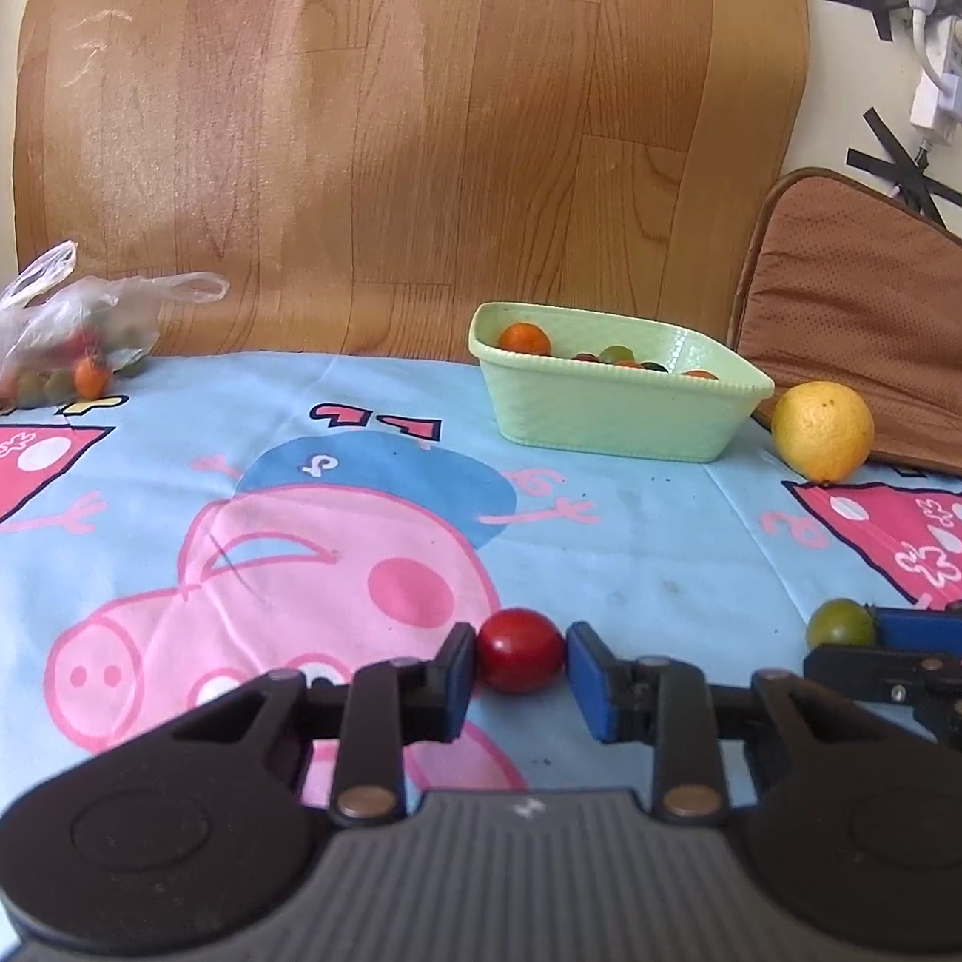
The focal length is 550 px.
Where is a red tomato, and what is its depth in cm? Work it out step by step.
Location: (521, 646)
Edges: (520, 608), (520, 693)
Size in the image = 693 − 608 = 85 px
True size ≈ 2.4 cm
Depth = focal length × true size / size in the image = 550 × 2.4 / 85 = 15.5 cm
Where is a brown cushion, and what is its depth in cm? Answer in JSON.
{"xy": [854, 291], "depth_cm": 42.4}
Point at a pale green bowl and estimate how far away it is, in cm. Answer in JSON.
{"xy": [550, 402], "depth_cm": 27.3}
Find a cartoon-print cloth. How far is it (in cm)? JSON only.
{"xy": [122, 559], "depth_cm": 17.5}
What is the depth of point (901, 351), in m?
0.460
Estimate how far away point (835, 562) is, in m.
0.232
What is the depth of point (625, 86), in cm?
32.9
